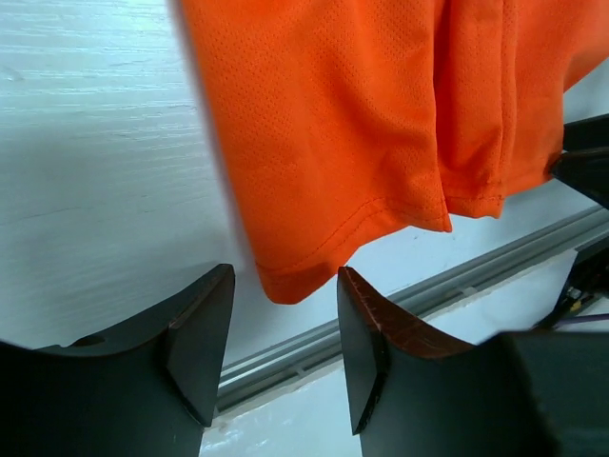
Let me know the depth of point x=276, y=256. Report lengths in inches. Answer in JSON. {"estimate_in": 5.9}
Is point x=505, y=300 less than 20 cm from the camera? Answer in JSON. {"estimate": false}
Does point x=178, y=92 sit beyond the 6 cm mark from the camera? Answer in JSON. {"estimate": true}
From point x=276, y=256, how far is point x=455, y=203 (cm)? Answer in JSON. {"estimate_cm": 8.5}
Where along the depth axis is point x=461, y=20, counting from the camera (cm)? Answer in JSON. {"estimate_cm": 13.4}
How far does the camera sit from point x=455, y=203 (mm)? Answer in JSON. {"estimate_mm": 169}
